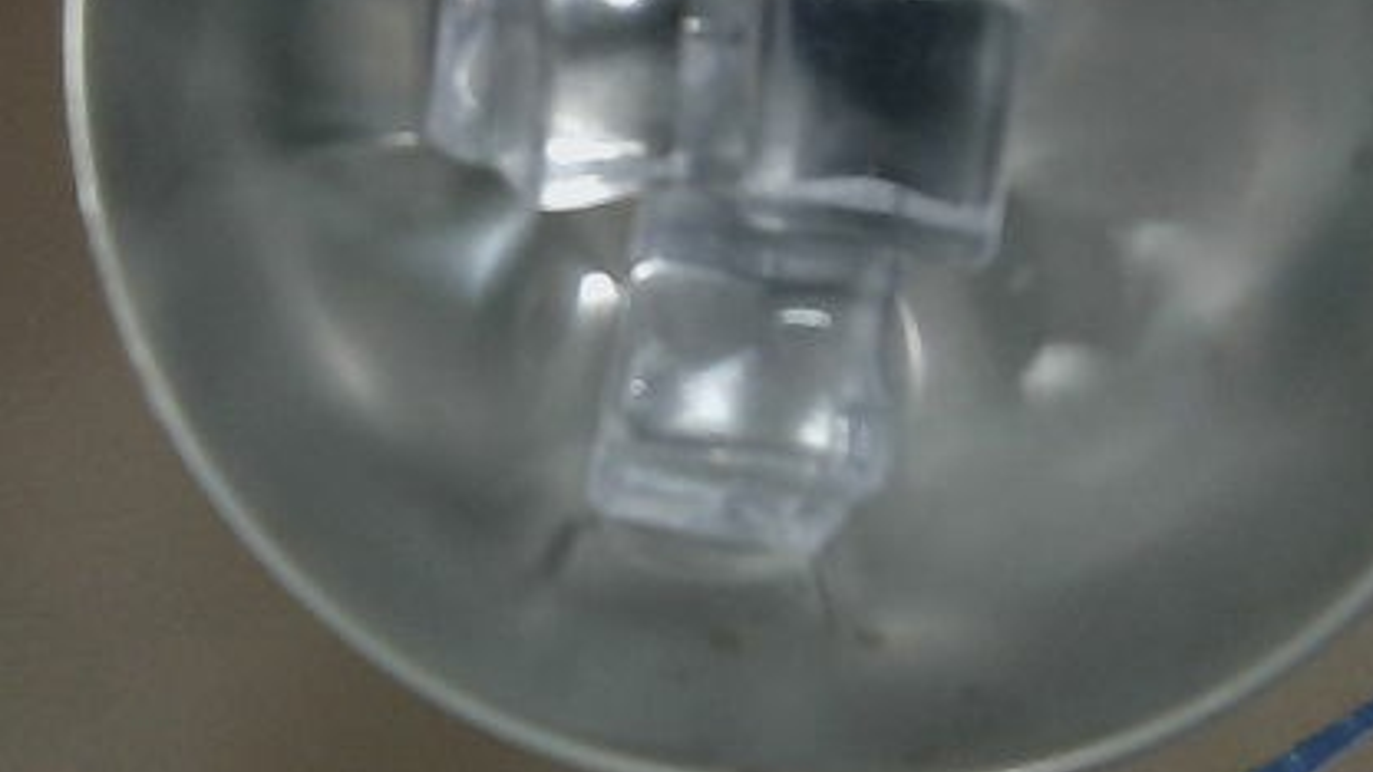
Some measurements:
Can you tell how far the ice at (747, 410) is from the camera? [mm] 93 mm.
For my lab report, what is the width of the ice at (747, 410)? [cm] 1.7 cm.
